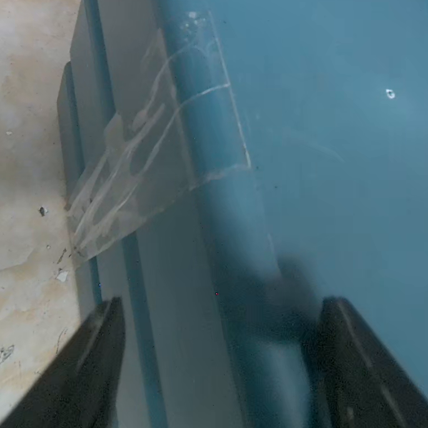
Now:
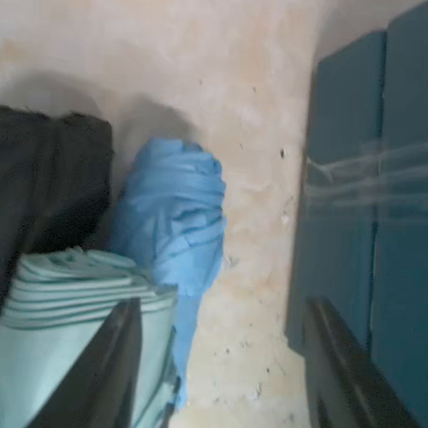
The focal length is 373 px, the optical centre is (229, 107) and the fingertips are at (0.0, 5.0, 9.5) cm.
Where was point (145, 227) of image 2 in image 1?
out of view
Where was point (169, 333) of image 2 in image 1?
out of view
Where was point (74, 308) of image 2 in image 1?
out of view
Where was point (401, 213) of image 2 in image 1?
[100, 242]
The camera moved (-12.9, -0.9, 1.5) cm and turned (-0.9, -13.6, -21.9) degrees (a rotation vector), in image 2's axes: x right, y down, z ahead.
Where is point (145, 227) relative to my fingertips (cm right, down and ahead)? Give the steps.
Same point in image 1: out of view, so can't triangulate
Estimated depth ≈ 19.2 cm
Right of the camera ≈ -4.3 cm
Down from the camera ≈ 5.8 cm
From the fingertips = (right, down, depth) − fingertips = (-4.3, 5.8, 19.2) − (0.0, 5.0, 9.5) = (-4.3, 0.8, 9.7) cm
Would the fingertips close on that exact spot? no
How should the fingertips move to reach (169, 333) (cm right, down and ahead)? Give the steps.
Same point in image 1: out of view, so can't triangulate
Estimated depth ≈ 15.4 cm
Right of the camera ≈ -2.5 cm
Down from the camera ≈ 8.8 cm
From the fingertips = (right, down, depth) − fingertips = (-2.5, 8.8, 15.4) − (0.0, 5.0, 9.5) = (-2.5, 3.8, 5.9) cm
Would the fingertips close on that exact spot? no
